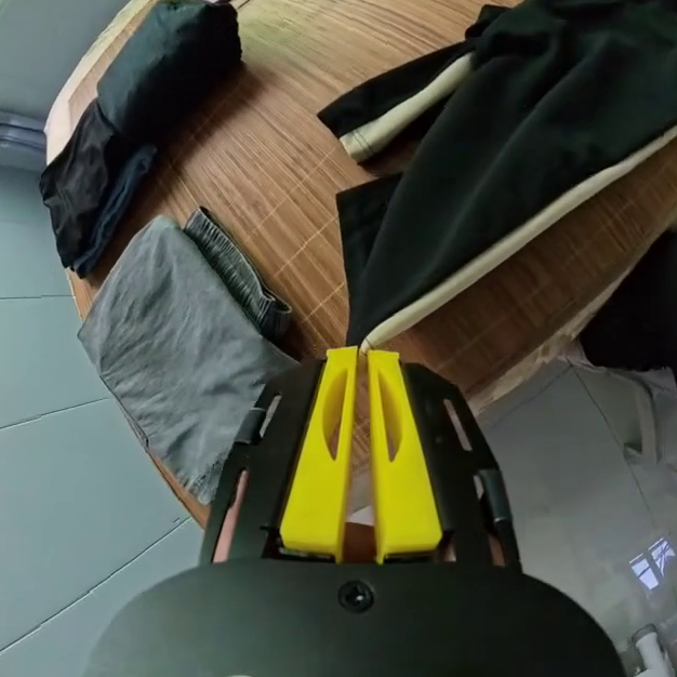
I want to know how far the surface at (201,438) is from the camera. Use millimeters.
398 millimeters or so.

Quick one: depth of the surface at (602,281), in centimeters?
I'd estimate 25.6 centimeters.

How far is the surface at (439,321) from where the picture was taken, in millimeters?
It's about 325 millimeters away.

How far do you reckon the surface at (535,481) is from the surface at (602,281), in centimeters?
89.6 centimeters

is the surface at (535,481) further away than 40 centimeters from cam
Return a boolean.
True

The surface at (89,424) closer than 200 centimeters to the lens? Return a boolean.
True

